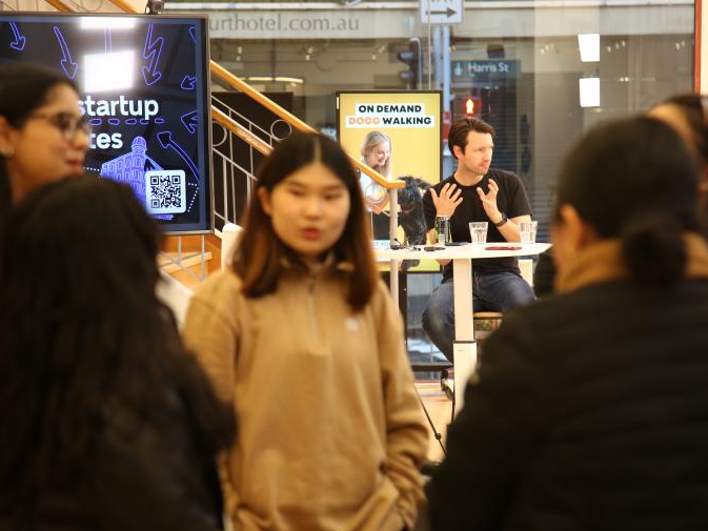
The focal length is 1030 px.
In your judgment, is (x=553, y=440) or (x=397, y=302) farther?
(x=397, y=302)

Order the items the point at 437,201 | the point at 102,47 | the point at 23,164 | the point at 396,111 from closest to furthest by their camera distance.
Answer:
1. the point at 23,164
2. the point at 102,47
3. the point at 437,201
4. the point at 396,111

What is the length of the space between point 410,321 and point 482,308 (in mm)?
3063

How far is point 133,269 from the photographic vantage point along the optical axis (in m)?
1.37

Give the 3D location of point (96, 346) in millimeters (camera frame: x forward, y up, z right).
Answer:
(1317, -103, -329)

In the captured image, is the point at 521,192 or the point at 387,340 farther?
the point at 521,192

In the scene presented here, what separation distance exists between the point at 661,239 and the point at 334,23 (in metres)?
8.20

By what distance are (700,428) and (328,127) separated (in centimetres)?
806

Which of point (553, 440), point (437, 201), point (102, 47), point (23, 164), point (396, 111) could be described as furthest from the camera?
point (396, 111)

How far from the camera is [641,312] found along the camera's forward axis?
1.27 metres

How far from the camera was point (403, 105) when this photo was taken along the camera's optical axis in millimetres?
8068

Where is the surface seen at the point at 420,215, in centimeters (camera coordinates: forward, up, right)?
(578, 28, 37)

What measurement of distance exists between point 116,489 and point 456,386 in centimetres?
420

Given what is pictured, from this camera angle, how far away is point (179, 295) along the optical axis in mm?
3757

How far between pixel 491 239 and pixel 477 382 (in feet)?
15.3

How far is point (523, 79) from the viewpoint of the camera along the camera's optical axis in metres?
9.06

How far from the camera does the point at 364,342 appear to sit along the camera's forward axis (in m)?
1.99

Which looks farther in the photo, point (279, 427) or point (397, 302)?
point (397, 302)

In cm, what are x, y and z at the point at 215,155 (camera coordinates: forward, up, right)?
(744, 80, -100)

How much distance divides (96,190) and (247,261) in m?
0.67

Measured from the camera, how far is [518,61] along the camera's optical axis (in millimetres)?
9070

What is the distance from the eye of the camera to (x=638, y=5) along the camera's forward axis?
30.0 feet

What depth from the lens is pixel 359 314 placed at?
2002mm
